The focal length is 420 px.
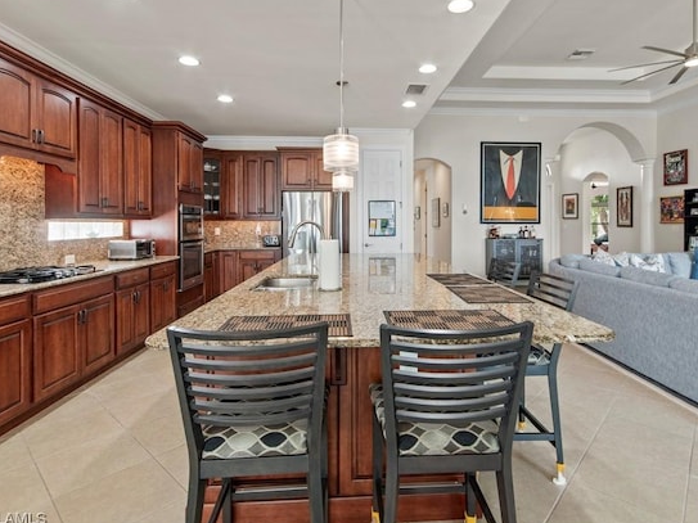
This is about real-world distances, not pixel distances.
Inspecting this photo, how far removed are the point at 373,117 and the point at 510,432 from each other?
15.9ft

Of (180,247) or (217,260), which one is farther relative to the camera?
(217,260)

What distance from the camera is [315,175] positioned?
6065 mm

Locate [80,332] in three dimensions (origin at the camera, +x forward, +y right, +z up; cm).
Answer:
(327, -200, -53)

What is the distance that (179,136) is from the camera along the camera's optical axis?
4.96m

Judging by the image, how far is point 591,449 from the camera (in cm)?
228

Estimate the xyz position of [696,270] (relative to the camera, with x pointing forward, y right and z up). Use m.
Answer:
(4.39, 3.74, -0.10)

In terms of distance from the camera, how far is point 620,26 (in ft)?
14.6

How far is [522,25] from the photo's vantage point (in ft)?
12.8

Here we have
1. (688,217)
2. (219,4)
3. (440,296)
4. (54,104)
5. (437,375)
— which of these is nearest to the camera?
(437,375)

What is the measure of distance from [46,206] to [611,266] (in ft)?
16.2

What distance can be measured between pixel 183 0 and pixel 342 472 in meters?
2.78

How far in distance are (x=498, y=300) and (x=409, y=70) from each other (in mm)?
2578

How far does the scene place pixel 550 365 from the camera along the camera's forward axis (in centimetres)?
200

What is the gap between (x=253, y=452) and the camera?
1.33 m

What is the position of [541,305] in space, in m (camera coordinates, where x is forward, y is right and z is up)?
(1.89, 0.88, -0.20)

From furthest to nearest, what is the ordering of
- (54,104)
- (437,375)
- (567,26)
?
(567,26)
(54,104)
(437,375)

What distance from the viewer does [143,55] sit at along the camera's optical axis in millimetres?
3481

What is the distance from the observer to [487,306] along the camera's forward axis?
1.81 meters

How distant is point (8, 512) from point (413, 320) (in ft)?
6.54

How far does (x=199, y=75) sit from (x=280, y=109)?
4.06 feet

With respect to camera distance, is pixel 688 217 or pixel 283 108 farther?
pixel 688 217

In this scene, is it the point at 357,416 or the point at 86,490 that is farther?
the point at 86,490
